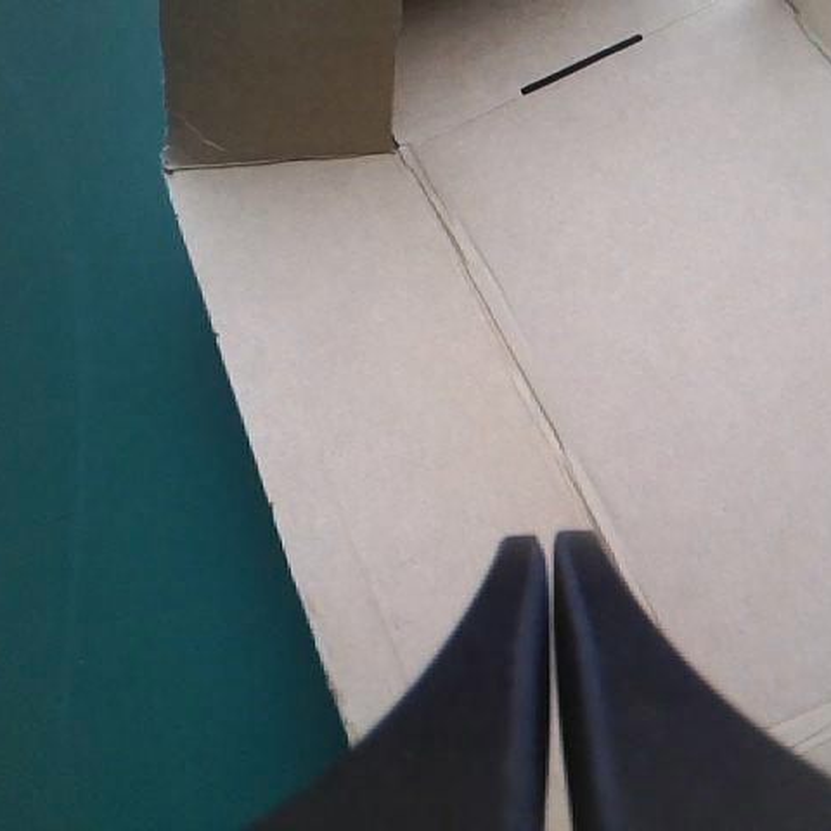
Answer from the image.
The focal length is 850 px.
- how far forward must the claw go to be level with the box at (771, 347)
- approx. 19.0 cm
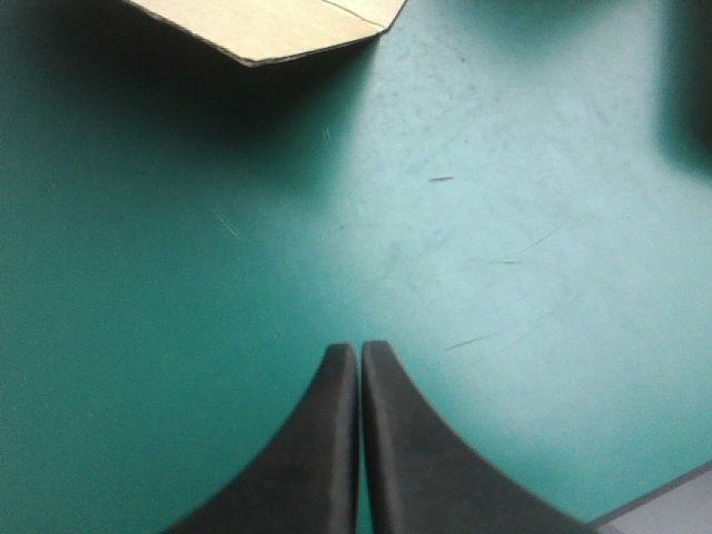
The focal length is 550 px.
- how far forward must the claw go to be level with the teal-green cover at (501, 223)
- approx. 8.9 cm
